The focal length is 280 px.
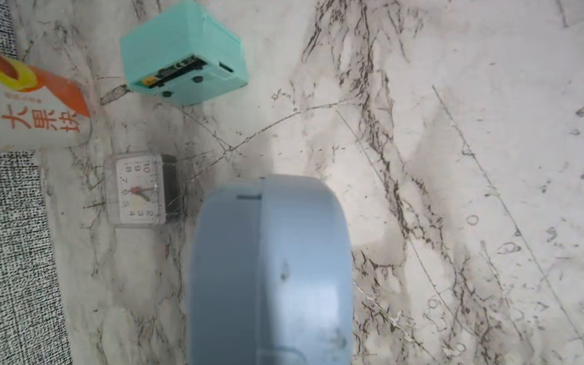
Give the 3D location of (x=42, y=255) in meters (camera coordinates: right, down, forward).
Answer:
(-0.285, 0.078, 0.283)

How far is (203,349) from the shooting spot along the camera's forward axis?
0.060m

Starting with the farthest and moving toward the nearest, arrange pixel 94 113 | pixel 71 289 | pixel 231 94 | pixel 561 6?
pixel 71 289 > pixel 94 113 > pixel 231 94 > pixel 561 6

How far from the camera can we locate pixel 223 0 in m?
0.195

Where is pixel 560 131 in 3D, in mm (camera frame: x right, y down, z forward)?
(130, -23, 153)

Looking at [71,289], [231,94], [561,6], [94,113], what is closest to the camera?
[561,6]

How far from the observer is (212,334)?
0.060 m

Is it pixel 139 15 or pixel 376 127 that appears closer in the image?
pixel 376 127

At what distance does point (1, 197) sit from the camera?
0.288m

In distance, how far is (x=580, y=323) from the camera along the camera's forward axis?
157 millimetres

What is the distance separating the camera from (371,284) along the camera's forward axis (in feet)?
0.602

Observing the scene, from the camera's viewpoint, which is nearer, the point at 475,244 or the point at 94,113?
the point at 475,244

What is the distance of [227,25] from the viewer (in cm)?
19.5

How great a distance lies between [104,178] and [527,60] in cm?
30.0

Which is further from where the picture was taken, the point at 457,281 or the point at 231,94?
the point at 231,94

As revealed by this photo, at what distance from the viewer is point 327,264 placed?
0.067m

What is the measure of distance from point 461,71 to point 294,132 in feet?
0.310

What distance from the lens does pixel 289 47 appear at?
0.185 m

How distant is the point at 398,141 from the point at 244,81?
0.104 m

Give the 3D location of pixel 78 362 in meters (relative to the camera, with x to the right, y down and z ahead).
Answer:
(-0.249, 0.196, 0.284)

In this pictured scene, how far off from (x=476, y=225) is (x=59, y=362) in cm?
44.7

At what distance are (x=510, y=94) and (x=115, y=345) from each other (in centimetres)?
37.0

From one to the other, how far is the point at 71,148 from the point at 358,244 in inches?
10.83
